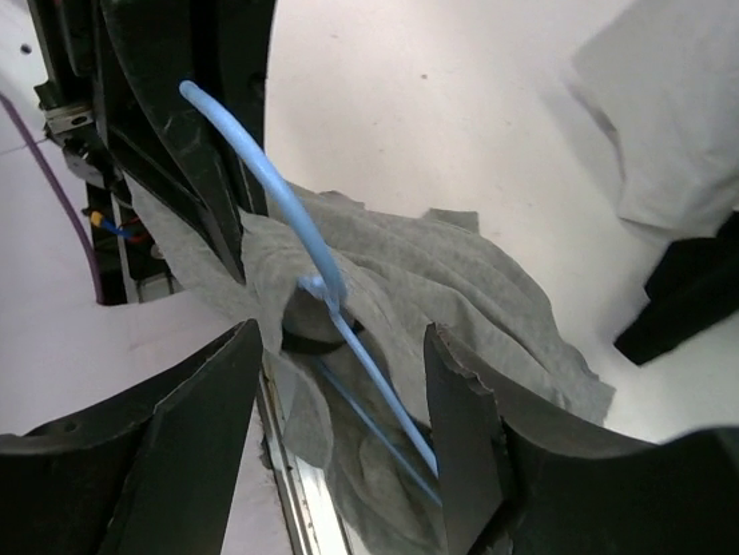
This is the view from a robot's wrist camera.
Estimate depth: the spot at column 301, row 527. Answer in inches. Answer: 15.7 in.
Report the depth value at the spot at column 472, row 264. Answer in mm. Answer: 402 mm.
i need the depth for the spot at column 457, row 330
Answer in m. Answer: 0.378 m.
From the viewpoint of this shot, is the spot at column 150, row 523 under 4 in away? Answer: Yes.
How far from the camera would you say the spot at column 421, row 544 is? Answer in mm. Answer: 366 mm.
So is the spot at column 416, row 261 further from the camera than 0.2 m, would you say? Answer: Yes.
